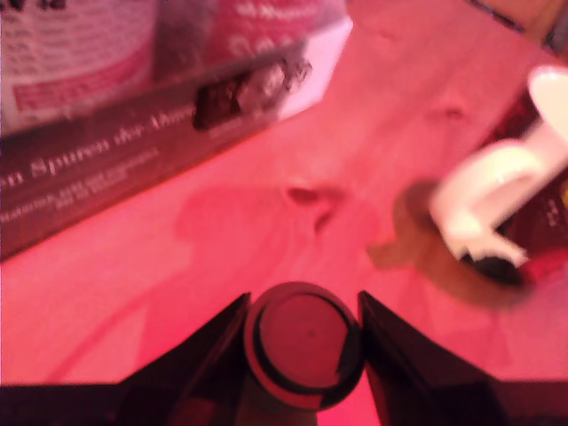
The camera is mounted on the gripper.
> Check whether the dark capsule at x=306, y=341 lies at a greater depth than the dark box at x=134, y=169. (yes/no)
No
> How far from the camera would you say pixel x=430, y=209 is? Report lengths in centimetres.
17.4 cm or so.
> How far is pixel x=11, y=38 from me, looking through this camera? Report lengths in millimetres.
Estimated at 91 mm.
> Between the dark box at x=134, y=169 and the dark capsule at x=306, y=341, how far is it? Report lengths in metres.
Approximately 0.096 m.
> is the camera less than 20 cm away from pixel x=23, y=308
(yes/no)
Yes
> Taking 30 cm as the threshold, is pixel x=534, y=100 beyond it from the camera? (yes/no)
No
